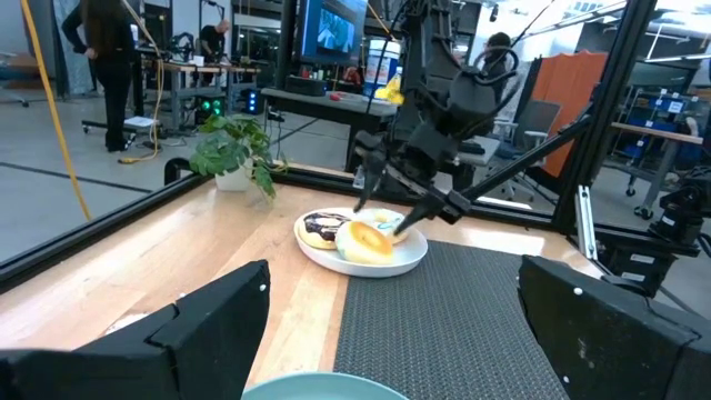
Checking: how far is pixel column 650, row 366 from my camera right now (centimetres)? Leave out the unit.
6.3
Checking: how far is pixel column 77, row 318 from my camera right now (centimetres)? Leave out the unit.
32.6
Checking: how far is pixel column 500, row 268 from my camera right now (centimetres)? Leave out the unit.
54.6
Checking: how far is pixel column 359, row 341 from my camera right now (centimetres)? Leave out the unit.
35.3
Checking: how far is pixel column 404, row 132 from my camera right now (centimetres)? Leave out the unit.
65.3
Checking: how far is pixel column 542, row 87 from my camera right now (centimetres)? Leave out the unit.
388.8
